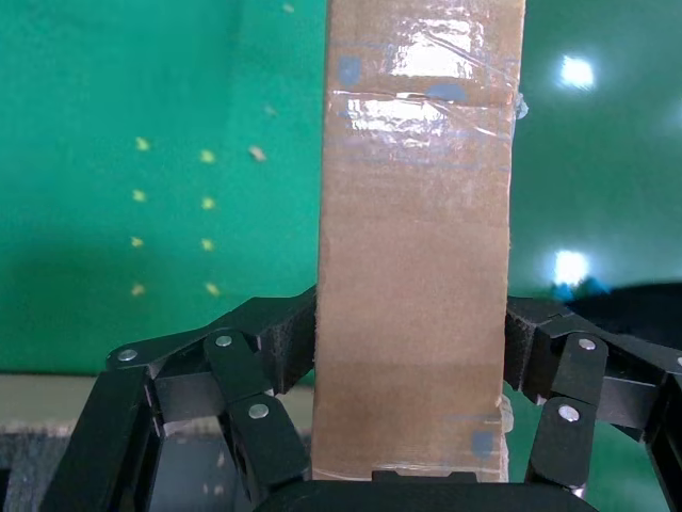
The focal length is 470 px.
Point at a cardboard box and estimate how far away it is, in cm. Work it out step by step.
Position in the image: (422, 53)
Edge pixels: (320, 235), (507, 242)
Span in pixels = sqrt((507 - 320)^2 + (242 - 235)^2) = 187 px
Actual span: about 4.9 cm
Depth = focal length * actual span / span in pixels = 470 * 4.9 / 187 = 12.3 cm
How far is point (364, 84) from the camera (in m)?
0.122
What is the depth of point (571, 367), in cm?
10.1
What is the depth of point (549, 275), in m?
0.696
